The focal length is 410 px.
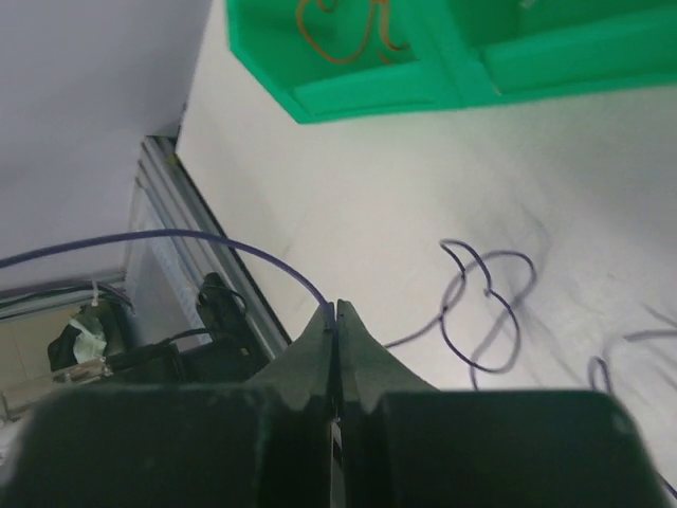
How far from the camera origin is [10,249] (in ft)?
1.751

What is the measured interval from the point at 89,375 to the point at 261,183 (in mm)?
587

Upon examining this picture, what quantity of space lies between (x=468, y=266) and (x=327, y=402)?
7.16 inches

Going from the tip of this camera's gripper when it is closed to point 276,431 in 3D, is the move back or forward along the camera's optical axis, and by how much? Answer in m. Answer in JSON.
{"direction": "back", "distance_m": 0.111}

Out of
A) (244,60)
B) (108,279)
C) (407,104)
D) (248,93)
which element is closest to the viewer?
(407,104)

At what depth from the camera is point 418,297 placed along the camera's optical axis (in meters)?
0.262

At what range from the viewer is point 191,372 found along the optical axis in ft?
1.217

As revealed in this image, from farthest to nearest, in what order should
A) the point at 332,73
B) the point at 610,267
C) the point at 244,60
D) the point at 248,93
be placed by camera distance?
the point at 248,93
the point at 332,73
the point at 244,60
the point at 610,267

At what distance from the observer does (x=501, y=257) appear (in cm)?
21.8

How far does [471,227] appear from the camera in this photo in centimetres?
22.7

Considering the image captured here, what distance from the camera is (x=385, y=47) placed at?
9.38 inches

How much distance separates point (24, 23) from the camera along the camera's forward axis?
363 millimetres

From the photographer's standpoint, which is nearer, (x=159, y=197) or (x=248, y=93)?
(x=248, y=93)

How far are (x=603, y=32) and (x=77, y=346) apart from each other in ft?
3.084

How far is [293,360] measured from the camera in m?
0.092

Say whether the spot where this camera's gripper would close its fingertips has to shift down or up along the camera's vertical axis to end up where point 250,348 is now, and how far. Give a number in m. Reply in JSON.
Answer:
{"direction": "down", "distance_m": 0.071}

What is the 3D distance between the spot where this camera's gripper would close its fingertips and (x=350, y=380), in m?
0.070

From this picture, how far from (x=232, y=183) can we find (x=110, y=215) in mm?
298

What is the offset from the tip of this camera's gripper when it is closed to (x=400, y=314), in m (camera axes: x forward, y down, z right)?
(0.126, 0.019, 0.042)

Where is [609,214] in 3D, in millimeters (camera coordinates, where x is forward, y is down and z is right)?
(179, -20, 118)

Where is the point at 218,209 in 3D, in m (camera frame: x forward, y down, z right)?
(0.424, -0.052, -0.125)

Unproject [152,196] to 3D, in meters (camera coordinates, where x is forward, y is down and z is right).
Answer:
(0.536, -0.082, -0.244)

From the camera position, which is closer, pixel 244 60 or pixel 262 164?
pixel 244 60

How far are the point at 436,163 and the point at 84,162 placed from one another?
0.460 metres

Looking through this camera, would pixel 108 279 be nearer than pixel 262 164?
No

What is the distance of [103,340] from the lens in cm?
76.0

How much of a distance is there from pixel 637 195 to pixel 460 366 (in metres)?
0.131
